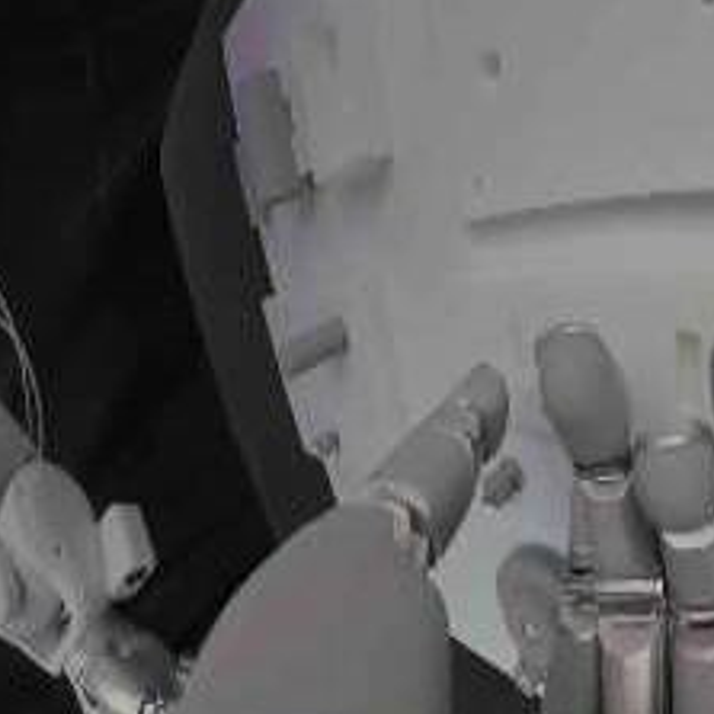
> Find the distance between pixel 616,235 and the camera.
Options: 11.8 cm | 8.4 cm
11.8 cm
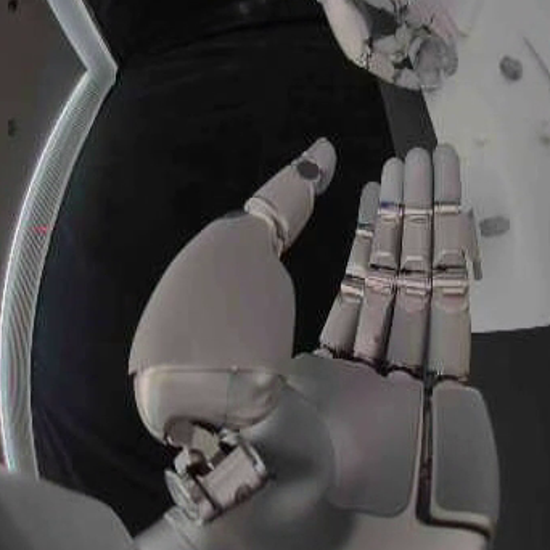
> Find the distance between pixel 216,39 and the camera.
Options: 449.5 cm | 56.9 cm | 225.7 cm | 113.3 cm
113.3 cm
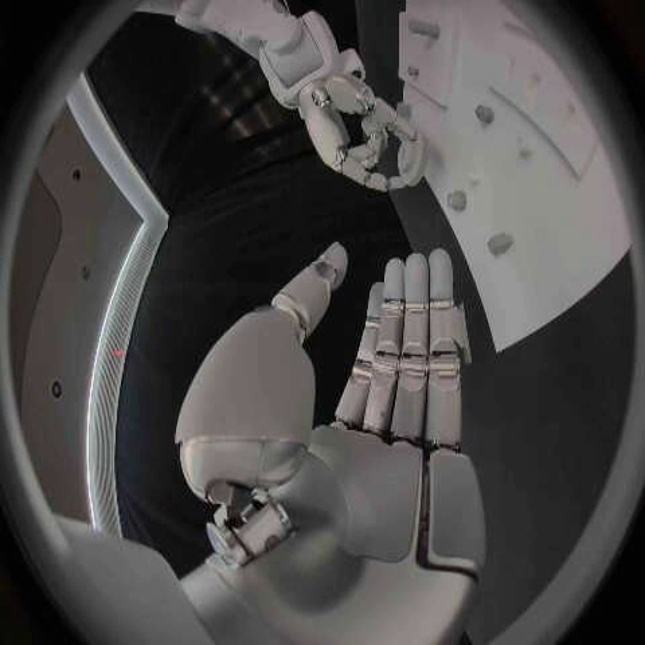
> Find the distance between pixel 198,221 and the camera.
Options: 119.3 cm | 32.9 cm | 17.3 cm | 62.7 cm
119.3 cm
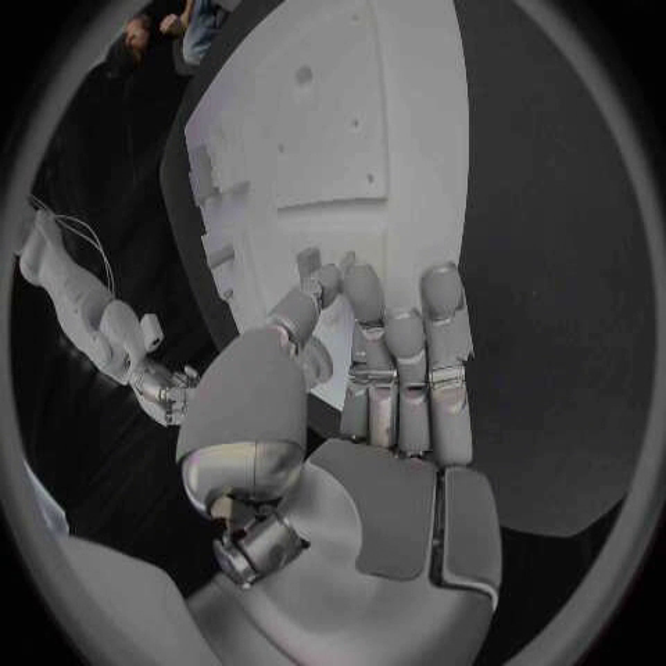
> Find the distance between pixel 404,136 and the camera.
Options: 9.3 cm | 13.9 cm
9.3 cm
